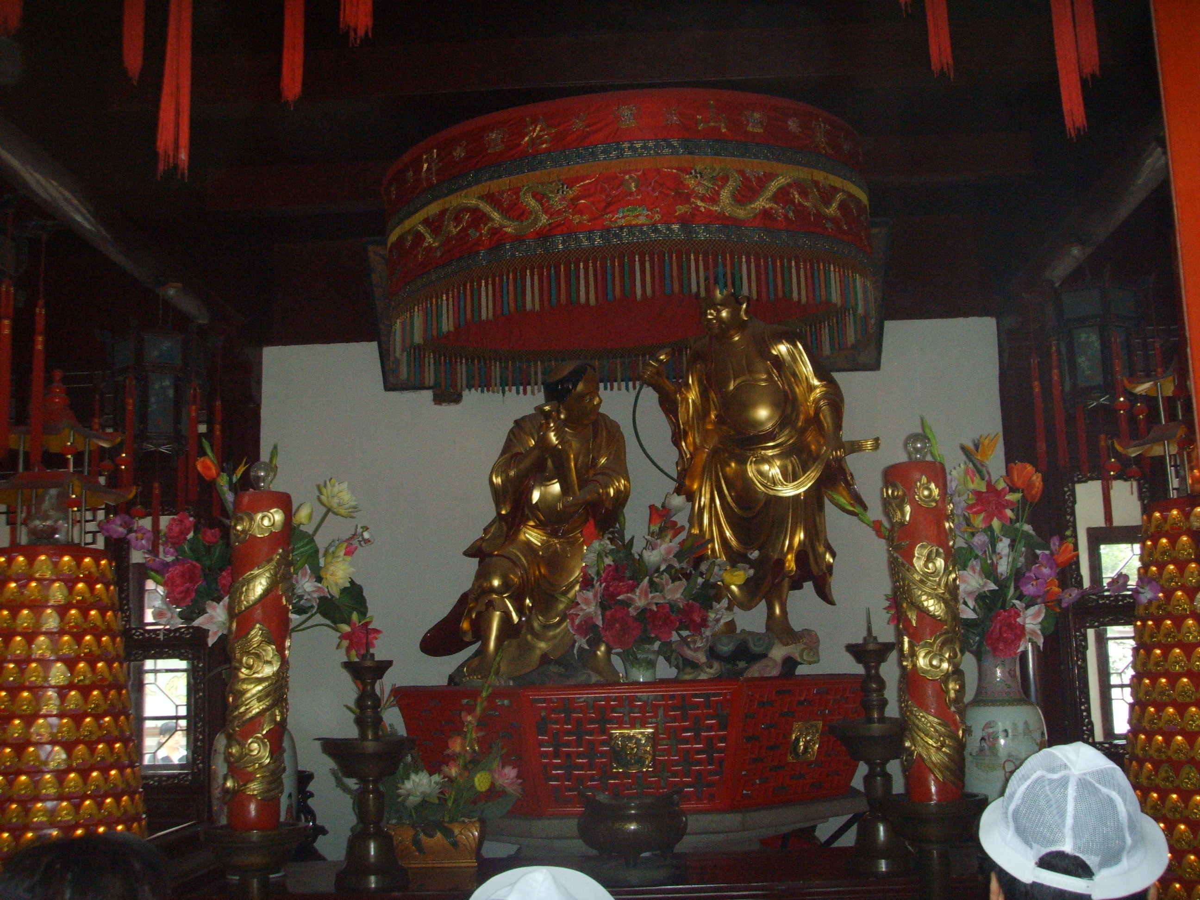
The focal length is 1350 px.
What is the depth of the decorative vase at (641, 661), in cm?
474.1
